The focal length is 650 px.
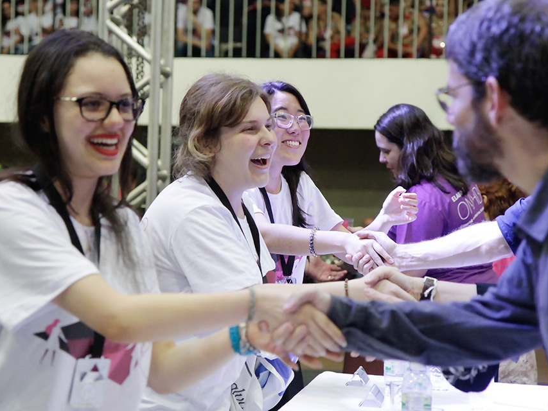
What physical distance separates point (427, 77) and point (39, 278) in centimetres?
617

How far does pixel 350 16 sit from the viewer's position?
775 centimetres

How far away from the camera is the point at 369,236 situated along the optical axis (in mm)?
2838

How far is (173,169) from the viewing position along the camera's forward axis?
91.3 inches

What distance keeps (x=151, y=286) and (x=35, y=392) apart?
0.37 metres

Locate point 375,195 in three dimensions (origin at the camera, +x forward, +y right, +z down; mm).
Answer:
(8449, 1326, -130)

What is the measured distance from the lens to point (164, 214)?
1.93 m

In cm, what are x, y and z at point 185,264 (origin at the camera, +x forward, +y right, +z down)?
(188, -26, 17)

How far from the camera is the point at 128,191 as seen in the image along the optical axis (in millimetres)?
1768

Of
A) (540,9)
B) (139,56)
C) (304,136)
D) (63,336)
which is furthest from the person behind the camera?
(139,56)

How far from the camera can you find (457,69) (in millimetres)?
1299

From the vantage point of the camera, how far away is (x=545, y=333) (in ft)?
3.50

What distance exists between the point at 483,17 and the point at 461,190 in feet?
7.43

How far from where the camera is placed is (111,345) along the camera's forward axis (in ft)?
4.70

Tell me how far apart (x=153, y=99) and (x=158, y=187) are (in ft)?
1.96

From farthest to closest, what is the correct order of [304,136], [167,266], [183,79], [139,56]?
[183,79] > [139,56] > [304,136] > [167,266]

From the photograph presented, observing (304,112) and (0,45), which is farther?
(0,45)

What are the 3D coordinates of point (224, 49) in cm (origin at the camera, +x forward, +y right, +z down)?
(807, -62, -195)

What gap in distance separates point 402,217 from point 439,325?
163 centimetres

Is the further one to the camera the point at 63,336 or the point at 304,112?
the point at 304,112

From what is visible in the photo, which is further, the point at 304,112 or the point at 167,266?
the point at 304,112

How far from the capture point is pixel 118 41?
14.5 ft

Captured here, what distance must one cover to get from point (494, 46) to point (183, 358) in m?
1.00
